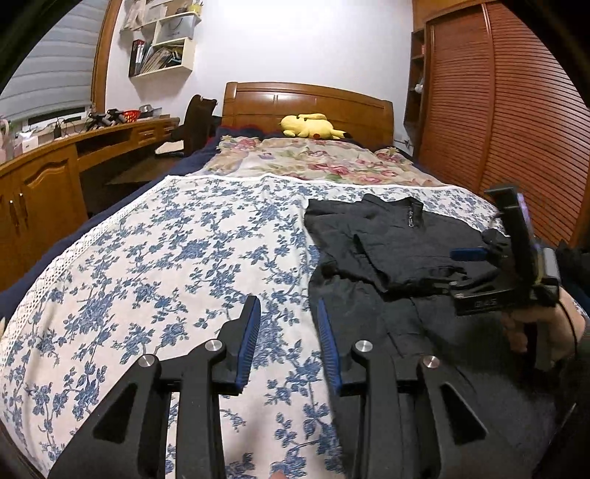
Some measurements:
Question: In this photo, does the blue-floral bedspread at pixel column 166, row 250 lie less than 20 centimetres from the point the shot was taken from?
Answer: no

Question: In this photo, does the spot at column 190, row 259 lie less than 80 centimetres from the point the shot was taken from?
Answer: yes

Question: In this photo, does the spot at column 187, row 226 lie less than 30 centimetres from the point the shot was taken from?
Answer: no

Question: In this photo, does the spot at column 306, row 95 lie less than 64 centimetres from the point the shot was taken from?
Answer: no

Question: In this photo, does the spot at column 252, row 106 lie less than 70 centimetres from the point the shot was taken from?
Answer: no

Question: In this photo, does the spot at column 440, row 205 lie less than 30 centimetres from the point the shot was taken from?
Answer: no

